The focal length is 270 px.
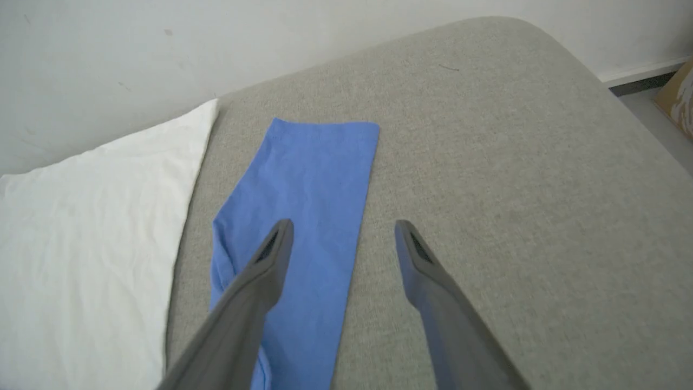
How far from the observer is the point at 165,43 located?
37.6cm

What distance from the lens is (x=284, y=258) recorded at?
9.3 cm

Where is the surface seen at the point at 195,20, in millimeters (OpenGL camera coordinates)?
(-205, 240, -357)

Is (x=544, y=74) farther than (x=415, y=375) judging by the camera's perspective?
Yes

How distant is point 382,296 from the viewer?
164mm

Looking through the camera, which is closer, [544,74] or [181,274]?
[181,274]

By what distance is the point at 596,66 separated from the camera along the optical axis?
52.7 cm

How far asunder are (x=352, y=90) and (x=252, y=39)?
22.4cm

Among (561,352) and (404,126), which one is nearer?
(561,352)

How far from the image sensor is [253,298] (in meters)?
0.073

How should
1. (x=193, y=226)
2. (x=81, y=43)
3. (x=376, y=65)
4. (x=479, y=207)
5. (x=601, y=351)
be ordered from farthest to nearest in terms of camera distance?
(x=81, y=43), (x=376, y=65), (x=193, y=226), (x=479, y=207), (x=601, y=351)

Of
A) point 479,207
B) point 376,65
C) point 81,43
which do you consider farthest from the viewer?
point 81,43

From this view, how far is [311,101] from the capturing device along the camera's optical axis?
0.278 meters

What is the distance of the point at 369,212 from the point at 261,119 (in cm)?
16.4

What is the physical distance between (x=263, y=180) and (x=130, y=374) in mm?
161

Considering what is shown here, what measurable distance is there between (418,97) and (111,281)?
1.001 ft

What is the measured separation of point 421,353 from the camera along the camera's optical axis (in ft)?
0.477

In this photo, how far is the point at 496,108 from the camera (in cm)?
22.2

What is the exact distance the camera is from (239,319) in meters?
0.067

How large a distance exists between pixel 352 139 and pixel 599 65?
64.0 centimetres

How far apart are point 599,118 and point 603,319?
0.156 metres

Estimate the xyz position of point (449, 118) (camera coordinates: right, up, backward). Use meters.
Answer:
(0.089, 0.065, -0.225)

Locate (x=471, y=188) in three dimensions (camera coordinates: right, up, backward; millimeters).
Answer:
(90, 5, -188)
